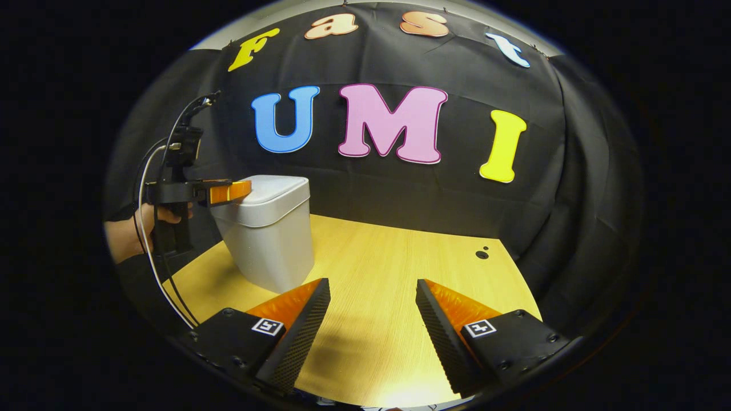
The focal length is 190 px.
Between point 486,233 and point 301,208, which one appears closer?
point 301,208

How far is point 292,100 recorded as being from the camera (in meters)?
0.528

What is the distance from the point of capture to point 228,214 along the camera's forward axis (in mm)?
287

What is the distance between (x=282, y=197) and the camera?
32.3 centimetres

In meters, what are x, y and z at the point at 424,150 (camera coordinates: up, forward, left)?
(0.226, 0.551, -0.183)

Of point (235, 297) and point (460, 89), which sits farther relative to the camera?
point (460, 89)

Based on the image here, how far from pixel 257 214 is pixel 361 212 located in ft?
1.645

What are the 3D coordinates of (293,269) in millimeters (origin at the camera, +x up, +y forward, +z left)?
(-163, 395, 184)

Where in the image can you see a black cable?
(177, 294)

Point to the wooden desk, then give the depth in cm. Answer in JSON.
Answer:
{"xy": [400, 274], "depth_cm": 51.4}

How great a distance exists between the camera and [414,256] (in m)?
0.600

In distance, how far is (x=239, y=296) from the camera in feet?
1.175

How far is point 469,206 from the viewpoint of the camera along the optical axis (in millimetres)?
635

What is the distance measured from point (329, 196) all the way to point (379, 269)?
0.393 metres

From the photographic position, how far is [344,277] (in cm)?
49.0

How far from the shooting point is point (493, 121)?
1.463 feet

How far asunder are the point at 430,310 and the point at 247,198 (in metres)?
0.334

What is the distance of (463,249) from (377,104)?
679 millimetres

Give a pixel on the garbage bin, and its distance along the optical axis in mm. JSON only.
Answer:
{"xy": [268, 245], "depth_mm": 315}

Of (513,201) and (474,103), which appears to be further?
(513,201)
